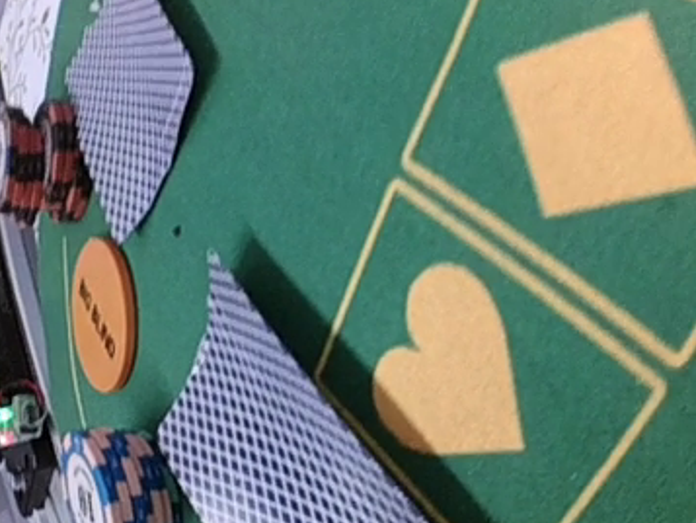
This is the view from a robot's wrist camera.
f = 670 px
distance camera the point at column 26, row 45
(1) 0.817 m
(2) 0.300 m
(3) 0.495 m
(2) 0.300 m
Give me the depth of the point at column 638, row 108.
(1) 0.014 m
(2) 0.043 m
(3) 0.024 m
(4) 0.077 m
(4) 0.077 m
The point at column 455, row 116 — depth?
(1) 0.047 m
(2) 0.100 m
(2) 0.100 m
Please report the distance between the lens and the point at column 472, row 467.
(1) 0.097 m
(2) 0.482 m
(3) 0.283 m
(4) 0.166 m
(1) 0.097 m
What's the distance between the point at column 472, row 467 and the point at column 330, row 30?
(1) 0.037 m
(2) 0.082 m
(3) 0.017 m
(4) 0.008 m
(2) 0.082 m
Compute the norm of the vector from the point at column 26, row 45 to the point at column 638, row 108.
(1) 0.579 m
(2) 0.312 m
(2) 0.312 m
Is the point at column 287, row 262 nearer to the point the photo was taken from than the point at column 587, row 504?
(1) Yes
(2) No
(2) No
what depth is the point at column 330, row 30 at
(1) 0.205 m
(2) 0.042 m
(3) 0.121 m
(4) 0.072 m
(3) 0.121 m
